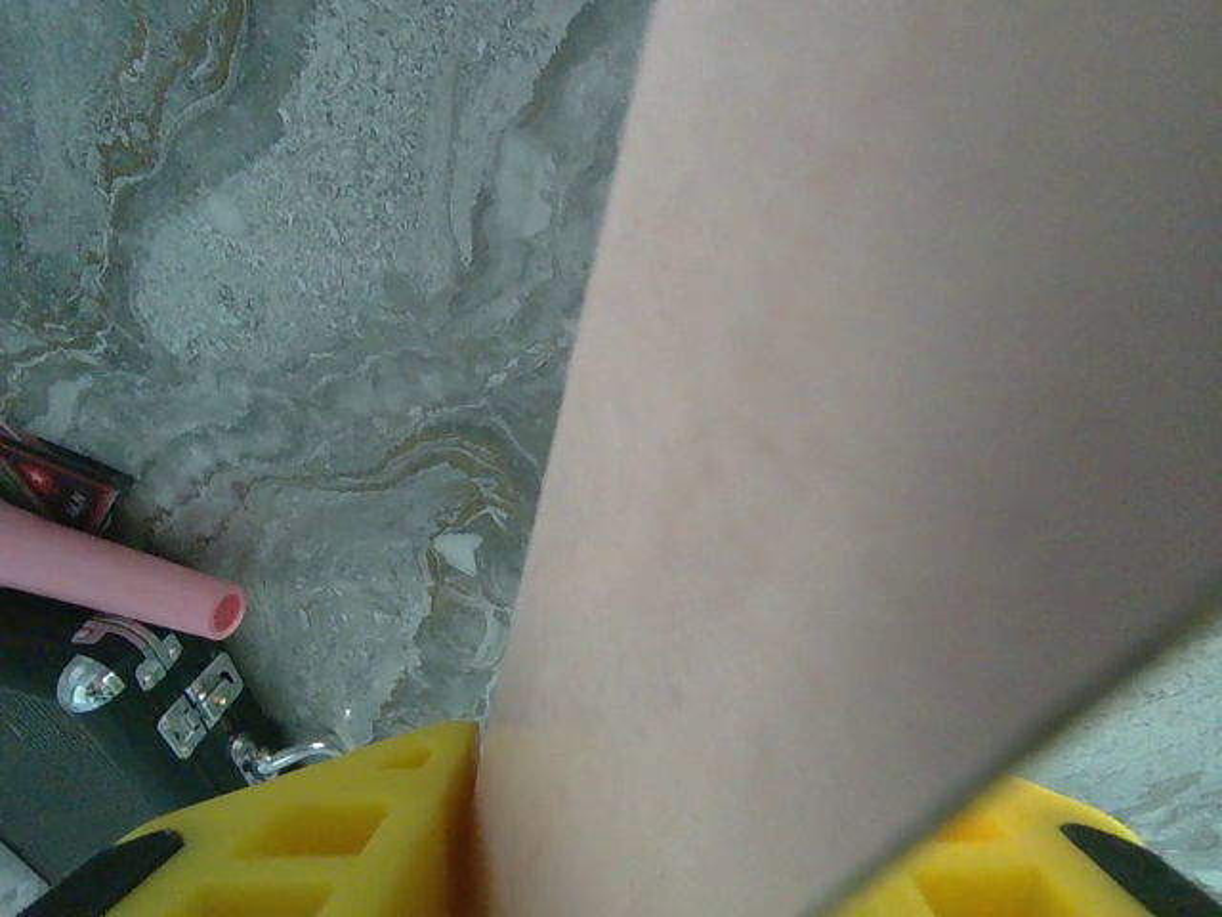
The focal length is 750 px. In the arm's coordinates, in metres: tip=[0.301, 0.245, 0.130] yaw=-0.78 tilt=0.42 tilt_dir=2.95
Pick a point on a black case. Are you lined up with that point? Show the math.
Black case: at (100, 772)
Where the gripper would land: (781, 324)
Error right in the picture ~ -0.251 m
Error up in the picture ~ -0.213 m
Picture right, in the arm's axes = (cos(yaw), sin(yaw)) = (cos(-0.78), sin(-0.78)) = (0.711, -0.703)
Picture up, in the arm's axes = (-sin(yaw), cos(yaw)) = (0.703, 0.711)
Move = error right * picture right + error up * picture up = -0.251 * (0.711, -0.703) + (-0.213) * (0.703, 0.711) = (-0.328, 0.025) m
Goal = tip + move = (0.301, 0.245) + (-0.328, 0.025) = (-0.027, 0.270) m
Distance to move = sqrt((-0.328)**2 + 0.025**2) = 0.329 m
Lined up (within 0.02 m)? 0.329 >= 0.02, so no
